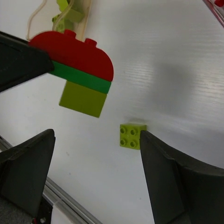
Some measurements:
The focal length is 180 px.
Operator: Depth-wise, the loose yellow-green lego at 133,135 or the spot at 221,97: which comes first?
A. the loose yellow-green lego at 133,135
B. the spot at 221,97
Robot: B
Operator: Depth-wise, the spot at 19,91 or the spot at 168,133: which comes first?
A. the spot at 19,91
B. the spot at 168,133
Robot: B
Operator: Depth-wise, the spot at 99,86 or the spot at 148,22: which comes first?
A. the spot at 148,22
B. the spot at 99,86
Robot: B
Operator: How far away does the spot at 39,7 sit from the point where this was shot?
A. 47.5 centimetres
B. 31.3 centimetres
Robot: B
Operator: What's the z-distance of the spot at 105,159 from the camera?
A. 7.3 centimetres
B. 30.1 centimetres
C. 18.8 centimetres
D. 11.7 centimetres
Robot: B
